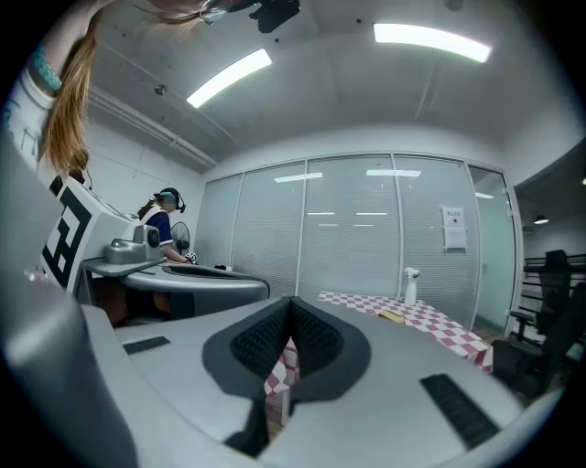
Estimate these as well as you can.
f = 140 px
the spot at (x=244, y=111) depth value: 197 cm
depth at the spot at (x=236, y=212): 203 cm
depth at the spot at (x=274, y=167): 190 cm
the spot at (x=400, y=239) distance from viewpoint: 120 cm
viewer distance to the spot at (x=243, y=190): 206 cm
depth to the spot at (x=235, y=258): 191 cm
